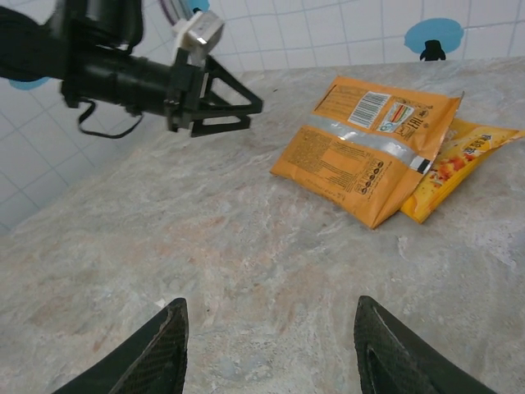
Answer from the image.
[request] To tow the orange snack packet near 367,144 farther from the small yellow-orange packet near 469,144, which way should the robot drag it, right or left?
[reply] left
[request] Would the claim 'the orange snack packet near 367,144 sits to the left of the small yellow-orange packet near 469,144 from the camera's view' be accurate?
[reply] yes
